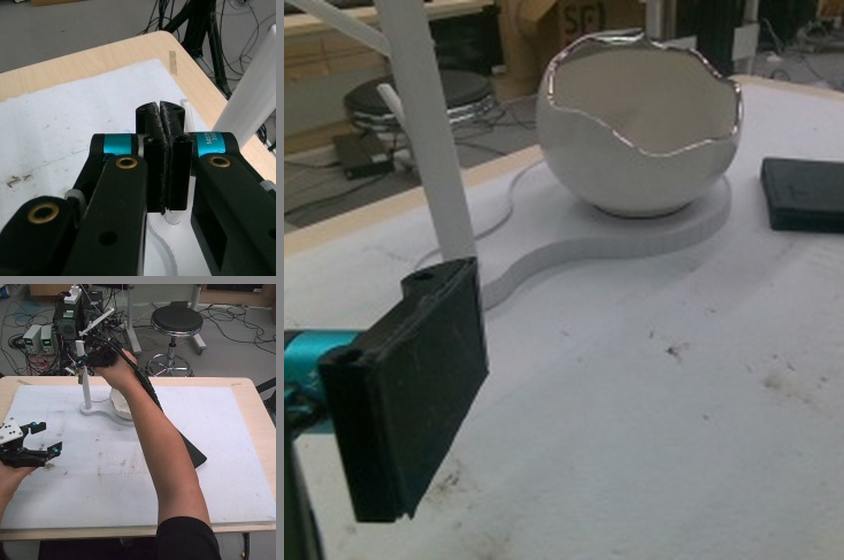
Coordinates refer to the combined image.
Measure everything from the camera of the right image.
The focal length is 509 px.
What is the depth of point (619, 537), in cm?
18.0
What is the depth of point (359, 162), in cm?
194.7
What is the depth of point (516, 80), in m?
2.738
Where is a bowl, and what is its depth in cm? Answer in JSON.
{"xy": [639, 129], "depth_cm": 38.6}
